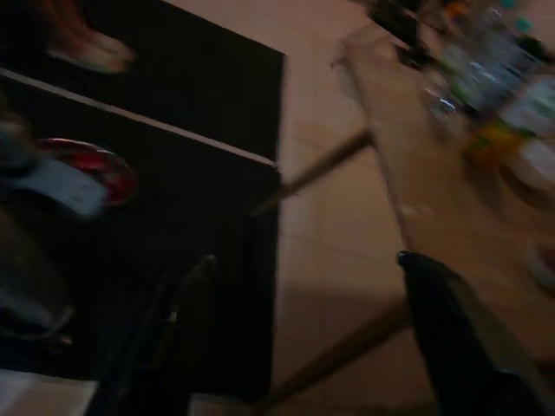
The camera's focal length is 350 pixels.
Does point x=271, y=266 lie farther from the camera than point x=368, y=100?
[1] Yes
[2] No
Answer: 1
Between point x=491, y=315 and point x=70, y=98, how far is it?
[1] 1.135 metres
[2] 2.024 metres
[3] 0.636 metres
[4] 3.612 metres
Answer: 1
Which sits in front relative to the camera, point x=491, y=315 or point x=70, y=98?
[1] point x=70, y=98
[2] point x=491, y=315
Answer: 2
What's the range from the camera to point x=58, y=50?
[1] 1.024 metres
[2] 0.561 metres
Answer: 1
